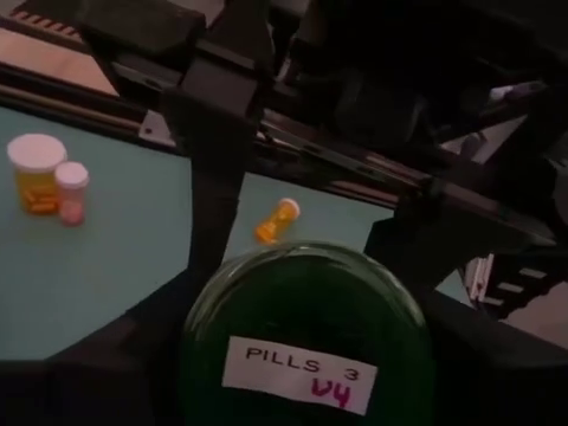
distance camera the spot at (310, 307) About 7.2 centimetres
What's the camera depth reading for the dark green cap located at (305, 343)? About 7.1 centimetres
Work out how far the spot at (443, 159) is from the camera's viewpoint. About 13.2 centimetres
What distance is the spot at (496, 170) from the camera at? About 13.4 centimetres
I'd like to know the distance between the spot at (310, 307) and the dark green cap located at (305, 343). About 0.7 centimetres
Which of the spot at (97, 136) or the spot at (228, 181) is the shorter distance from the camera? The spot at (228, 181)
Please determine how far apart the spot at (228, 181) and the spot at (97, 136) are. About 37.6 centimetres
